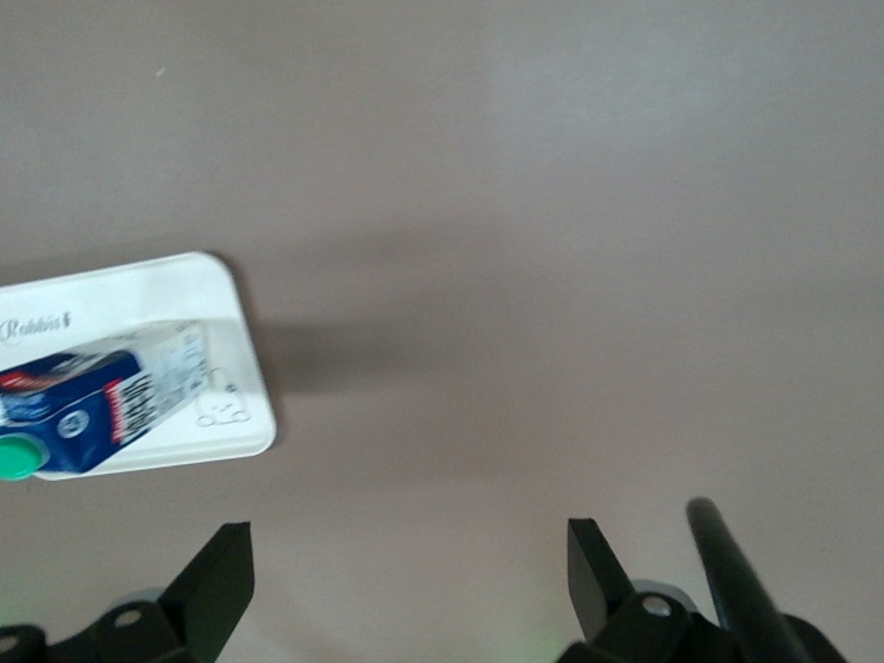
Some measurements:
Which direction and how far sideways to align the fingertips with the green cap?
Answer:
left 265mm
Is the gap between the fingertips and the dark blue milk carton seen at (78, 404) smaller than 600mm? True or false?
Answer:
true
Tell me the along-axis distance from the gripper's tips to the green cap.
Answer:
183mm
